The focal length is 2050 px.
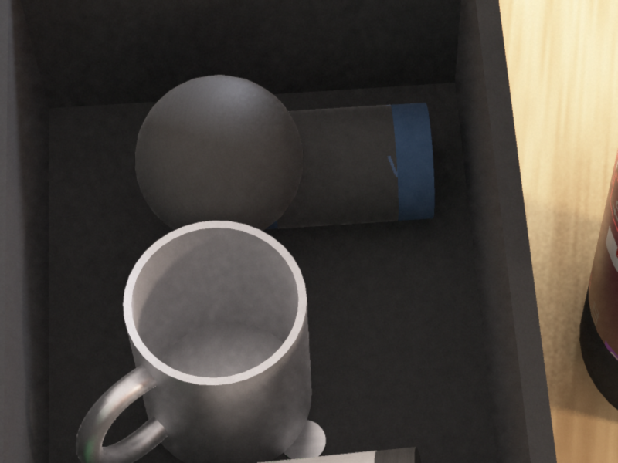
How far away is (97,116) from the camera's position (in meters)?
0.915

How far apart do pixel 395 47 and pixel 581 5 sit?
103 mm

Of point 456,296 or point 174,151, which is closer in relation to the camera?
point 174,151

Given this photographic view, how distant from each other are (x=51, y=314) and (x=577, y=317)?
0.222m

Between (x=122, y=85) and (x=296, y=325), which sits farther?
(x=122, y=85)

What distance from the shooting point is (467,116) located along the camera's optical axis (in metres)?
0.866

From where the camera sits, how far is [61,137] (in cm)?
91.0

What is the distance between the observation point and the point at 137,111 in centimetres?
91.6

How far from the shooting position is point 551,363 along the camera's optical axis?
0.856m

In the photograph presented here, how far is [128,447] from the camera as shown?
2.650 ft

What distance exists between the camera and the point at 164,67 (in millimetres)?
894

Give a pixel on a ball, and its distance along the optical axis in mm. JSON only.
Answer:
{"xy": [219, 154], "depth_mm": 781}

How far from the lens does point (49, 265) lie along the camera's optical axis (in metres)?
0.880

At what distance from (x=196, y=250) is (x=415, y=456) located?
0.118 m

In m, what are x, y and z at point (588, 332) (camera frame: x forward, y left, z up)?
(0.835, -0.114, -0.041)

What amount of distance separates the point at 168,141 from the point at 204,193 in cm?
2.4

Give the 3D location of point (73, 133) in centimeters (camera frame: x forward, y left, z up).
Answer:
(91.1, 10.4, 4.3)

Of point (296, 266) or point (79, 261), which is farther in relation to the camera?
point (79, 261)
